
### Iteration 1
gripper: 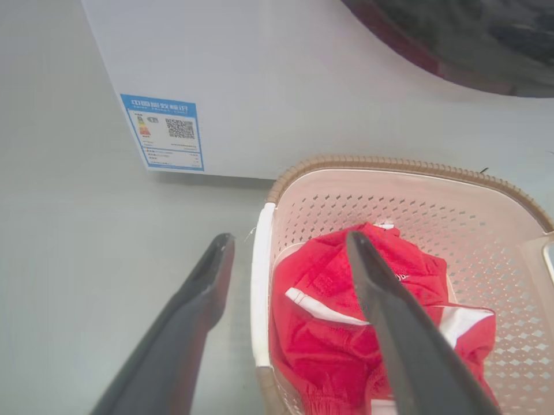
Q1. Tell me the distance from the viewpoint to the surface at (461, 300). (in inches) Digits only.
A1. 14

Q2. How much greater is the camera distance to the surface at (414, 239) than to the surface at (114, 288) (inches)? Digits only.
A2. 2

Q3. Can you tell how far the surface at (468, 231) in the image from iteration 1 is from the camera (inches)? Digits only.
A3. 14


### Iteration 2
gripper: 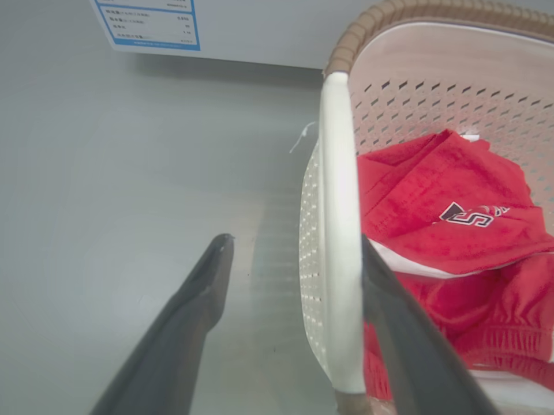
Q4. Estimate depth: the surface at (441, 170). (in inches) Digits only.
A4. 9

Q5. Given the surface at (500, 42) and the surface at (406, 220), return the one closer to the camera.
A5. surface at (500, 42)

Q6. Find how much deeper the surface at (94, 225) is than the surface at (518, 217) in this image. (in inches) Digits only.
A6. 2


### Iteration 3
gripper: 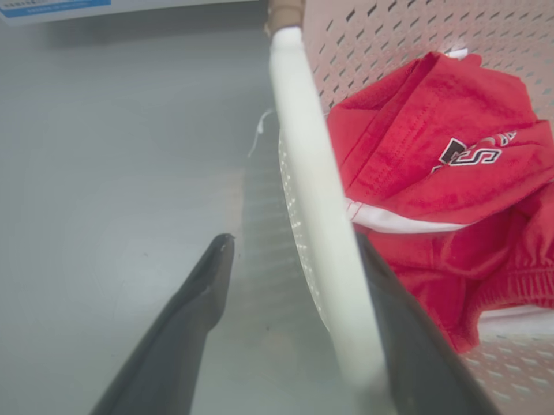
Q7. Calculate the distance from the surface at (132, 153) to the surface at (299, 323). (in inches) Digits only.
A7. 7

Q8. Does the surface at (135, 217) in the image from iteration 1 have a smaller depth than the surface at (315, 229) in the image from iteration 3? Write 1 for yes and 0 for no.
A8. 0

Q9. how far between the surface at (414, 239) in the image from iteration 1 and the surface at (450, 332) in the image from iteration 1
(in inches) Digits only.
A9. 7

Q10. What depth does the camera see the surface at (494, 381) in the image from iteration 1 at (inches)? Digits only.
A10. 11

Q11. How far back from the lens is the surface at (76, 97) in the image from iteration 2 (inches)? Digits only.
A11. 10

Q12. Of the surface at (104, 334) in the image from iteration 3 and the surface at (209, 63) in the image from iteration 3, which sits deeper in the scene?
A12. surface at (209, 63) in the image from iteration 3

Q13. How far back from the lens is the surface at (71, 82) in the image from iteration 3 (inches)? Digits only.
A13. 9

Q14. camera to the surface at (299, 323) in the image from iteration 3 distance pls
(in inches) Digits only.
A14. 8

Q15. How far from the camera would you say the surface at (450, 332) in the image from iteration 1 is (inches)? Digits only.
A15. 9

